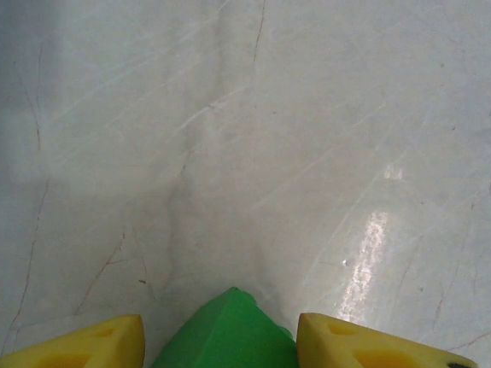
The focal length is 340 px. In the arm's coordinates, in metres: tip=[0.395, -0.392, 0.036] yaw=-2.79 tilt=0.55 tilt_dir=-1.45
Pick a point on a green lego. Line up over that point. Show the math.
Green lego: at (230, 359)
Where the gripper would land: (220, 333)
Error right in the image ≈ 0.001 m
Error up in the image ≈ -0.003 m
Image right, in the arm's axes = (cos(yaw), sin(yaw)) = (cos(-2.79), sin(-2.79)) = (-0.939, -0.344)
Image up, in the arm's axes = (-sin(yaw), cos(yaw)) = (0.344, -0.939)
Move = error right × image right + error up × image up = 0.001 × (-0.939, -0.344) + (-0.003) × (0.344, -0.939) = (-0.002, 0.002) m
Goal = tip + move = (0.395, -0.392) + (-0.002, 0.002) = (0.393, -0.390) m
Distance to move = √((-0.002)² + 0.002²) = 0.003 m
Lined up already (within 0.02 m)? 0.003 < 0.02, so yes
